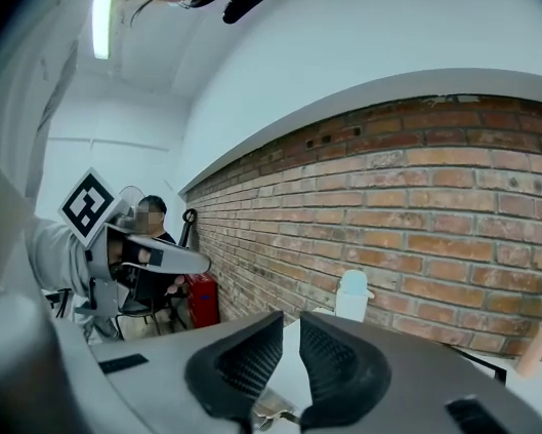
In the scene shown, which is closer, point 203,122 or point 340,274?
point 340,274

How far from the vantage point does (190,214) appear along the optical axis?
1.765m

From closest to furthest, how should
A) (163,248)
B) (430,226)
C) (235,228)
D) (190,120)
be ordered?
(163,248) < (430,226) < (235,228) < (190,120)

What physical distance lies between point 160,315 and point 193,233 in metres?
1.047

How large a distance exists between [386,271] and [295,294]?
37.1 cm

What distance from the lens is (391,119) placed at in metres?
0.348

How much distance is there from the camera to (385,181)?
0.366 meters

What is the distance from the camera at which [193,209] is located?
1.758m

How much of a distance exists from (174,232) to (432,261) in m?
2.734

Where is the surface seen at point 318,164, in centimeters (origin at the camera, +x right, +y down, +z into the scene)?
(17.2, -19.8, 55.1)

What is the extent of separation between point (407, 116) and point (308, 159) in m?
0.370

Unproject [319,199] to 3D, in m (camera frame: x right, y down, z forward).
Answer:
(0.171, -0.064, 0.537)

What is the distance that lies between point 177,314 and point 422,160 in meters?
2.197

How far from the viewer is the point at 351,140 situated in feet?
1.476

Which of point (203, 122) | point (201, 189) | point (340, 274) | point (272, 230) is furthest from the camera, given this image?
point (201, 189)

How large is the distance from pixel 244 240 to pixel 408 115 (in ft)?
3.034

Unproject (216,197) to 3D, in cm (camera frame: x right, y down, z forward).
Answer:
(-45.8, -16.6, 129.3)

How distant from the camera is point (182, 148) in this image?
83.65 inches

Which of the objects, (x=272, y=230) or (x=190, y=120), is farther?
(x=190, y=120)

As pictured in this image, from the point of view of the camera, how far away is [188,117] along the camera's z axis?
2.217m

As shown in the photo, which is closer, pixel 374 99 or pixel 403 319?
pixel 403 319

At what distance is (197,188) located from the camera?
6.006 feet

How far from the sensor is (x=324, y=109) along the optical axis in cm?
42.9
